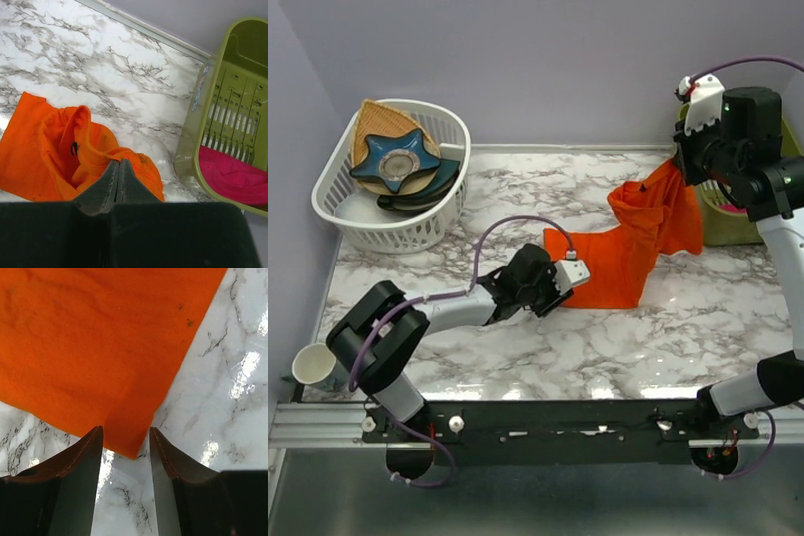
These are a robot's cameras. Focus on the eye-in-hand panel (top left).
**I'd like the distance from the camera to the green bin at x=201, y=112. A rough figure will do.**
41 cm

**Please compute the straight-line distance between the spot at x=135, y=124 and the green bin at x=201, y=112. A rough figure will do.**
18 cm

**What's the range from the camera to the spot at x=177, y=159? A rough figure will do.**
49 cm

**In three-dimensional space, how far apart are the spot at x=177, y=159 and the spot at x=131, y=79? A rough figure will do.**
23 cm

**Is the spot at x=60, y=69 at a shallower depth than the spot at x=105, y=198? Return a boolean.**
False

